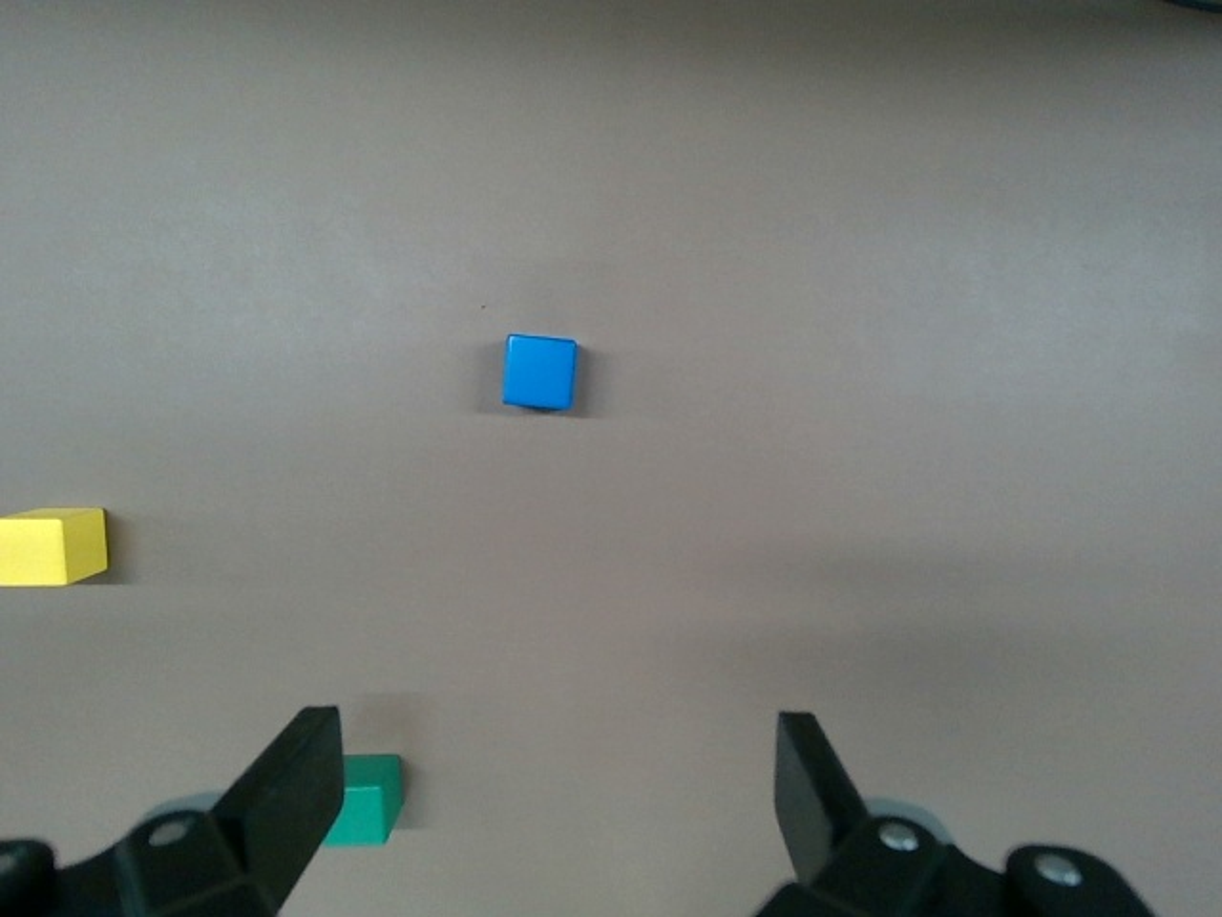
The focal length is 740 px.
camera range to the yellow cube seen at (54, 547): 0.511 metres.
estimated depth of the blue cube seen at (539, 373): 0.527 metres.
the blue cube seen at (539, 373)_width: 0.053 metres.
